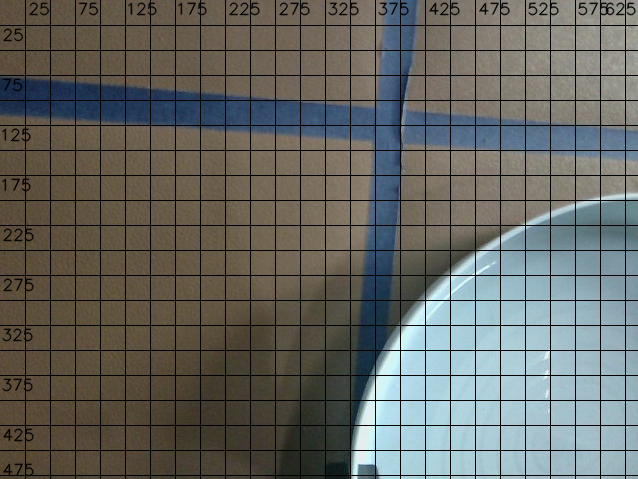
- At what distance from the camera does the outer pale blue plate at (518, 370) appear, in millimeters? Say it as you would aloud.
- one hundred sixty-eight millimetres
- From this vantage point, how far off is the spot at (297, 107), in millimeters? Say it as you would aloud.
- one hundred forty-five millimetres
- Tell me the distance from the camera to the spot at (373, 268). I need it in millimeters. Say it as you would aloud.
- one hundred fifty-nine millimetres
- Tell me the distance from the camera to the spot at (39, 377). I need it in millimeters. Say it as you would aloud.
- one hundred forty-four millimetres
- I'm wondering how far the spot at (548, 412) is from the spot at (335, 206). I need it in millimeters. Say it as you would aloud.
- one hundred ten millimetres
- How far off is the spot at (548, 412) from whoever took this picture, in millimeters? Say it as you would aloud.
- one hundred seventy-two millimetres
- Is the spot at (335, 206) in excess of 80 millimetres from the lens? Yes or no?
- yes
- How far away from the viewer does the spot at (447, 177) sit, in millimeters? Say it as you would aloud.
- one hundred fifty-nine millimetres
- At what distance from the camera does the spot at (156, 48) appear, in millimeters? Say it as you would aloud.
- one hundred thirty-five millimetres
